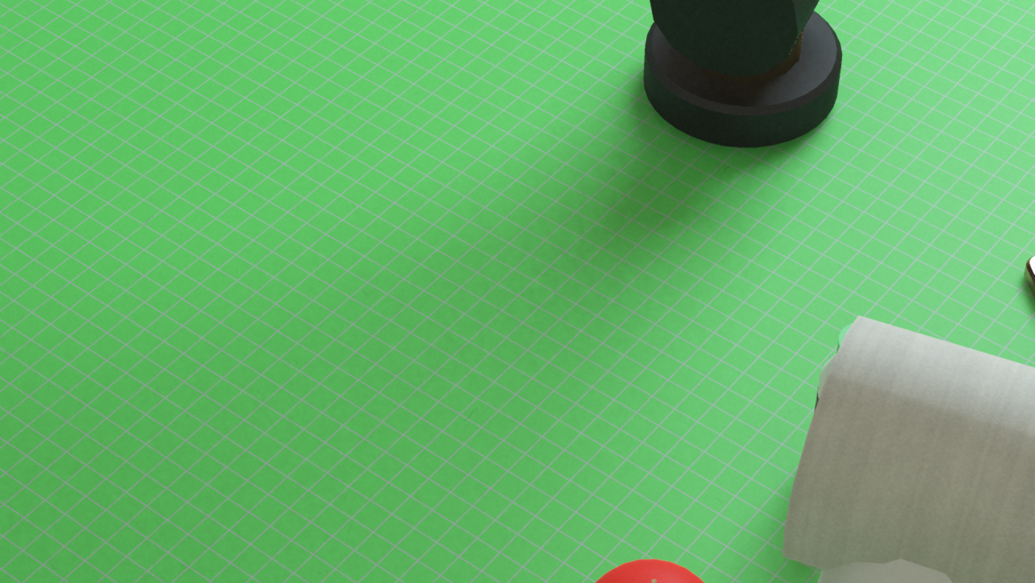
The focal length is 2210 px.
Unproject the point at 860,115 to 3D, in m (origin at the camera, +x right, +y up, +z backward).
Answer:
(0.223, 0.114, -1.438)

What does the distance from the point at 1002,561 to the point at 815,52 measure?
93.5cm

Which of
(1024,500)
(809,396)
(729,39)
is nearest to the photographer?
(1024,500)

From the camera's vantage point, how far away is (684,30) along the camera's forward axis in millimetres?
1374

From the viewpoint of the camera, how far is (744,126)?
139.7 cm

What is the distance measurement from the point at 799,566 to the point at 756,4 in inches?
13.91

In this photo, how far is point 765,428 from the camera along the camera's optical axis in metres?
1.254

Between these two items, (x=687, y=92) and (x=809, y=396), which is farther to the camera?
(x=687, y=92)

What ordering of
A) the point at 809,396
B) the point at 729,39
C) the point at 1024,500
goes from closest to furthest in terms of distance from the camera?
the point at 1024,500
the point at 809,396
the point at 729,39

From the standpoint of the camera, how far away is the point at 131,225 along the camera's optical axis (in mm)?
1368

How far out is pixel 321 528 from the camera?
3.953 feet

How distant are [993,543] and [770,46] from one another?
0.861m

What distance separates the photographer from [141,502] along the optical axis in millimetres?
1218

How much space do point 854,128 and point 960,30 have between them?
0.420ft

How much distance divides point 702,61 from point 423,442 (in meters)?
0.316

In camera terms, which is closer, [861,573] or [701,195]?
[861,573]

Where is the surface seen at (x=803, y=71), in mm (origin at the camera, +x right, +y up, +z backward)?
(183, 140, -1414)

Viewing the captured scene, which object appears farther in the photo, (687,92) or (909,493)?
(687,92)

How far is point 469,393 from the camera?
1.272 metres

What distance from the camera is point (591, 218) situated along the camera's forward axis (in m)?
1.371

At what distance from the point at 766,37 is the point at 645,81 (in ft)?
0.386

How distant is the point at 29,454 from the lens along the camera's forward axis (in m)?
1.241

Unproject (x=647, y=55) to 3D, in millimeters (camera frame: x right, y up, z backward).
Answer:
(84, 152, -1430)
